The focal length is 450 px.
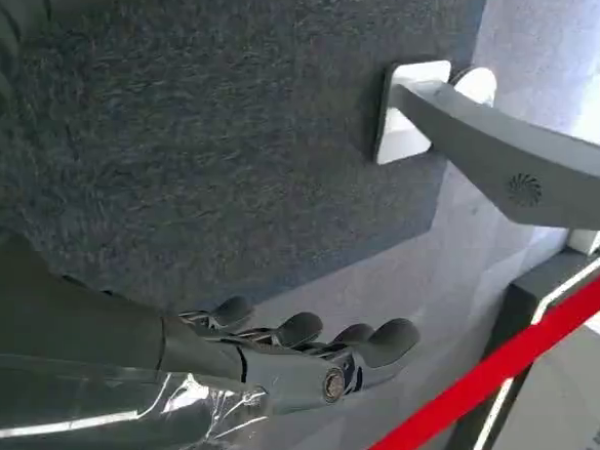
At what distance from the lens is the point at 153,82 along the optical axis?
3.215 feet

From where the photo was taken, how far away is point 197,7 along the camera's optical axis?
96.1 centimetres

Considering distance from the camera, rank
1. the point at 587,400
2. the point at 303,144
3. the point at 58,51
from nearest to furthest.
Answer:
the point at 58,51
the point at 303,144
the point at 587,400

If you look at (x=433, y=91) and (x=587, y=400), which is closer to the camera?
(x=433, y=91)

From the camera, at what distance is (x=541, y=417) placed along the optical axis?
9.008ft

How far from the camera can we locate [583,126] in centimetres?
242.9

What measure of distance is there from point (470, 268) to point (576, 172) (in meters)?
1.471

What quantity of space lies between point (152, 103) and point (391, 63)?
750 mm

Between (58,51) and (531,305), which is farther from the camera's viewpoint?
(531,305)

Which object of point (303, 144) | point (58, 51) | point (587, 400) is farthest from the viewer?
point (587, 400)

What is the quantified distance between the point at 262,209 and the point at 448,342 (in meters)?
1.862

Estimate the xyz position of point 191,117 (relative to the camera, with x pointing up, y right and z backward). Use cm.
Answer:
(26.0, -26.2, -107.0)

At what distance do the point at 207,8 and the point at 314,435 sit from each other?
1.925m

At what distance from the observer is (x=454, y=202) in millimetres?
1972

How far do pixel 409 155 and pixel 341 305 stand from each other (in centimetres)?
67.0

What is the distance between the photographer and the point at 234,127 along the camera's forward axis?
3.771ft

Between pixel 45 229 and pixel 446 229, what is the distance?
1628 mm

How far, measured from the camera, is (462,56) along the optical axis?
1.554 m

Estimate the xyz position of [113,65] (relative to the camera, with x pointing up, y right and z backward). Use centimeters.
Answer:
(33.3, -38.8, -91.7)

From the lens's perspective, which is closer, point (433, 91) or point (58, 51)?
point (58, 51)

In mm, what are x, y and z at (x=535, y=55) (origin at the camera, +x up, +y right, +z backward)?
(706, 983, -1824)

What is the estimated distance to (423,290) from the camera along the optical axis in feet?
7.181

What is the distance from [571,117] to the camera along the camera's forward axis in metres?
2.292
